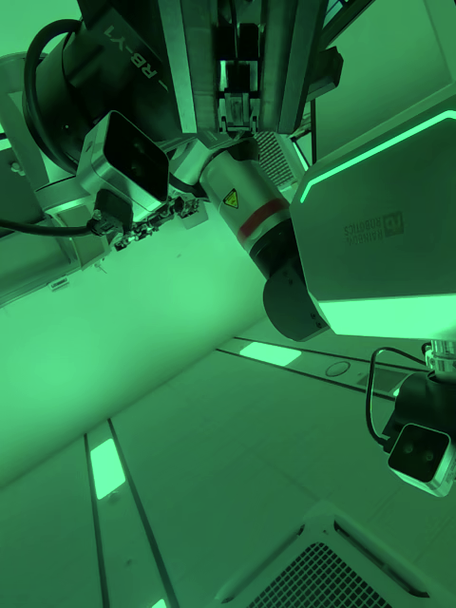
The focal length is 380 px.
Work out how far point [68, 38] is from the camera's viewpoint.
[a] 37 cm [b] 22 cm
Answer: [b] 22 cm
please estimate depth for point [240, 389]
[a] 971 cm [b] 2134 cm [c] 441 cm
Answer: [c] 441 cm
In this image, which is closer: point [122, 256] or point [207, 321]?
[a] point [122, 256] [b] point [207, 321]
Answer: [a] point [122, 256]
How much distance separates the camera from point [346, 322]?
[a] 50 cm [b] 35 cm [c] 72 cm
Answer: [b] 35 cm
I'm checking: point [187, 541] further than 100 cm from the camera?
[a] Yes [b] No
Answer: [a] Yes
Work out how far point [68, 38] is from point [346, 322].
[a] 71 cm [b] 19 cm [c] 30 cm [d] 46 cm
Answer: [c] 30 cm
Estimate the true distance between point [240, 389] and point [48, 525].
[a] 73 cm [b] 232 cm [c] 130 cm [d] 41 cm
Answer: [b] 232 cm
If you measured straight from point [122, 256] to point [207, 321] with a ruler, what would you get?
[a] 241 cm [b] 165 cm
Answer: [b] 165 cm
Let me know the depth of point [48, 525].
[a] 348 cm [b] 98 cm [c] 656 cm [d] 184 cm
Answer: [a] 348 cm
